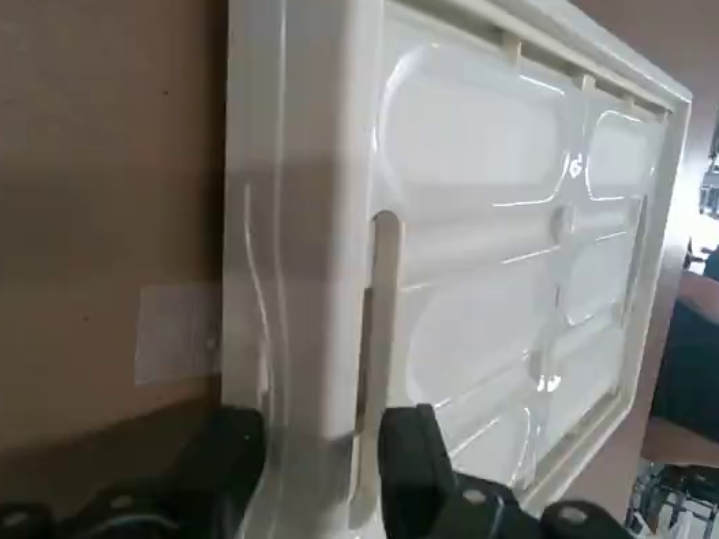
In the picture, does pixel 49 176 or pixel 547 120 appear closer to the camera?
pixel 49 176

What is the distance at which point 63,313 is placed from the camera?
13.4cm

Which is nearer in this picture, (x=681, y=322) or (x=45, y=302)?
(x=45, y=302)

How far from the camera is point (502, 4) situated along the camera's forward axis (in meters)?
0.19

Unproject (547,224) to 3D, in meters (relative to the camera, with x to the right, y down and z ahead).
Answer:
(0.104, -0.025, 0.291)

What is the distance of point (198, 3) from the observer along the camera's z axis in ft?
0.47

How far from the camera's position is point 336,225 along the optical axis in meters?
0.13

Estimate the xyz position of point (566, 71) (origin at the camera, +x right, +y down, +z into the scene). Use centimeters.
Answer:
(10.9, -10.4, 27.4)

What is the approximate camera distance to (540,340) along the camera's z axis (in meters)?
0.32

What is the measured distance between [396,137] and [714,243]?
5944 mm

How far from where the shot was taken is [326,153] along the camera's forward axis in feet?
0.42

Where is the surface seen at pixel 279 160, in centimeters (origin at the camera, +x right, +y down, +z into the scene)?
(-2.1, -2.8, 13.7)

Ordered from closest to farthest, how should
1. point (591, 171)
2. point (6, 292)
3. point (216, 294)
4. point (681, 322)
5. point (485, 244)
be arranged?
point (6, 292) < point (216, 294) < point (485, 244) < point (591, 171) < point (681, 322)

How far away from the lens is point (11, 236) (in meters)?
0.12

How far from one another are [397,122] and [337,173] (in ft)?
0.20

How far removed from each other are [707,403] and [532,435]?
1157mm

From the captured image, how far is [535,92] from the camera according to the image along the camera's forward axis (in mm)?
249

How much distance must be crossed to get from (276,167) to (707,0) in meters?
0.70

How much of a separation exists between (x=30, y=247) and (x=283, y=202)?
61 millimetres

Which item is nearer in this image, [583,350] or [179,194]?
[179,194]

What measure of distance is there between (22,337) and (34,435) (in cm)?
2.7

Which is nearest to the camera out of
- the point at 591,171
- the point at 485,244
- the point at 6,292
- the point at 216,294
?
the point at 6,292

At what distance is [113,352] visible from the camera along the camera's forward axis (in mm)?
147
